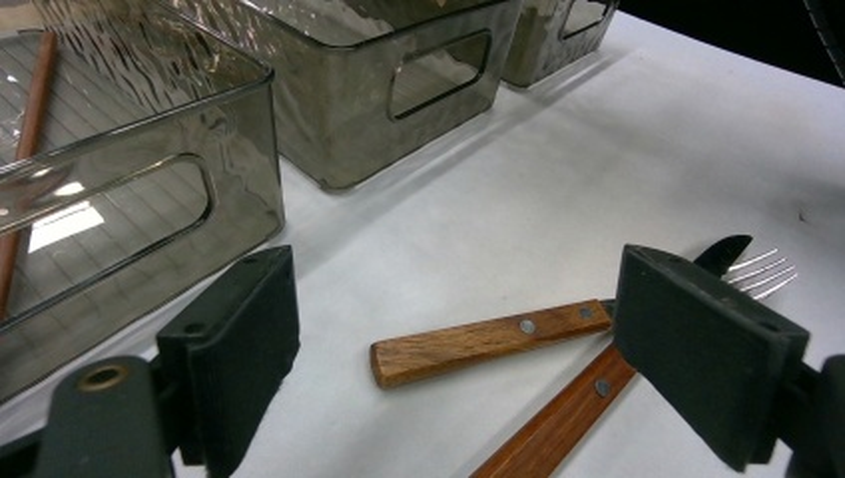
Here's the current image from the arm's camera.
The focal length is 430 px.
Depth reading at the wooden handle at pixel x=415, y=357?
15.7 cm
How wide must the gripper open to fit around the wooden handle at pixel x=415, y=357?
1.4 cm
